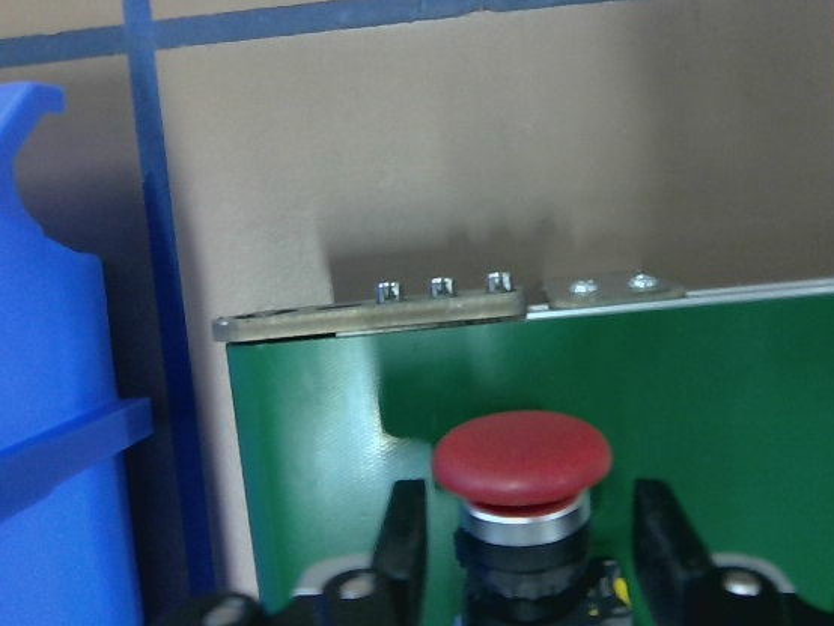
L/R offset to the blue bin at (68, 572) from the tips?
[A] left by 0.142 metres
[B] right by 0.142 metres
[A] left by 0.142 metres
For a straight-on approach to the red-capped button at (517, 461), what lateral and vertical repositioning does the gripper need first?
left by 0.006 metres; up by 0.018 metres
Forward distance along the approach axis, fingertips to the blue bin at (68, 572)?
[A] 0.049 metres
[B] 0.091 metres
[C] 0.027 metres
[A] 0.049 metres
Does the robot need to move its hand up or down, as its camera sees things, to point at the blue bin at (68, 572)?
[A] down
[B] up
[A] down
